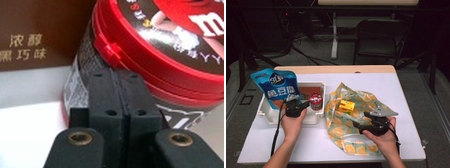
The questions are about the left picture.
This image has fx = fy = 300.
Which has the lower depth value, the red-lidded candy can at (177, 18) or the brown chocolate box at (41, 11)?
The red-lidded candy can is closer.

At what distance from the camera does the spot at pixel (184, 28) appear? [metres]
Maybe 0.102 metres.

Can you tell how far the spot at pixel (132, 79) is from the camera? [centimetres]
Looks like 9.2 centimetres.

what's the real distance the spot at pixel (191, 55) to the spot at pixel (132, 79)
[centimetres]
The distance is about 2.2 centimetres.

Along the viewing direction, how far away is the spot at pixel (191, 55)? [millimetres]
About 98 millimetres.

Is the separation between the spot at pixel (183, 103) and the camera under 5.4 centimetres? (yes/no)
No

